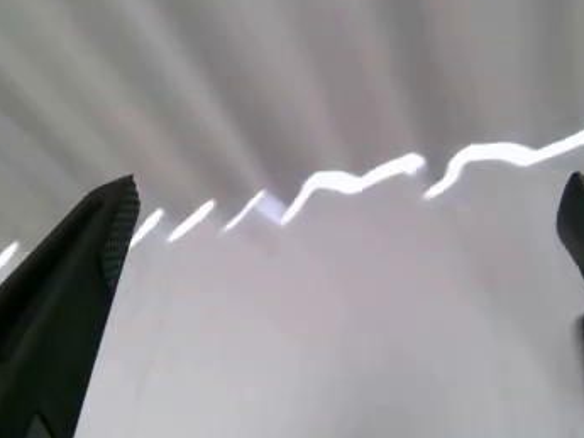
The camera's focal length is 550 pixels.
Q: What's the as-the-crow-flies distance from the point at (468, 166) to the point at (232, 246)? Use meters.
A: 0.61
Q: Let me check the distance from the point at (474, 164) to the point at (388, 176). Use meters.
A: 0.20
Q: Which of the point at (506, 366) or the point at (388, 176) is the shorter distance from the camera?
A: point at (506, 366)
